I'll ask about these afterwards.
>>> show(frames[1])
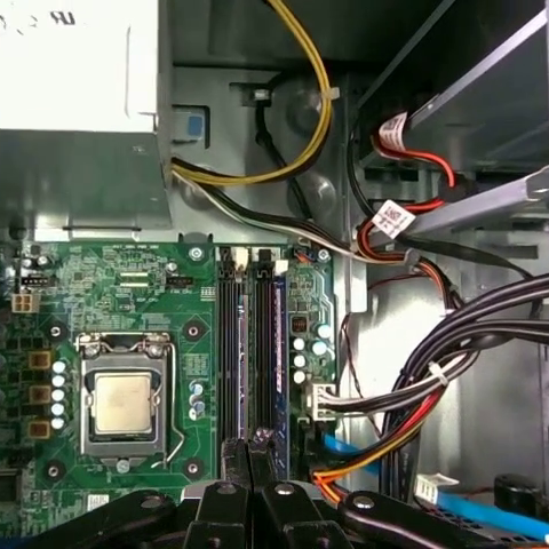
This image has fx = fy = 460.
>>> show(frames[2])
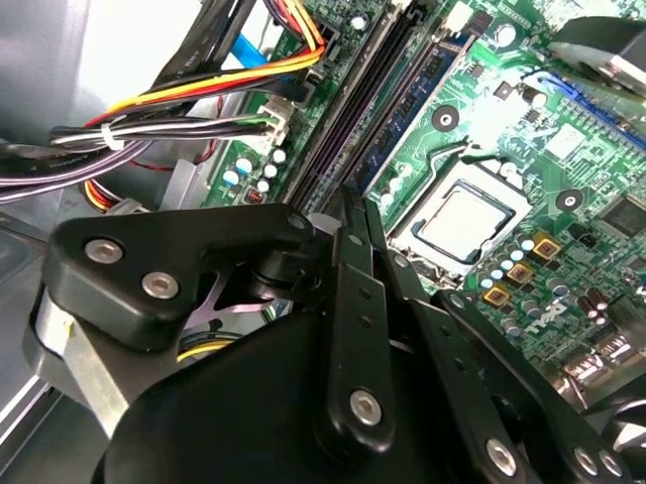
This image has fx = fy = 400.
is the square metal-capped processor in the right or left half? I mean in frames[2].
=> right
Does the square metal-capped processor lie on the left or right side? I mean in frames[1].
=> left
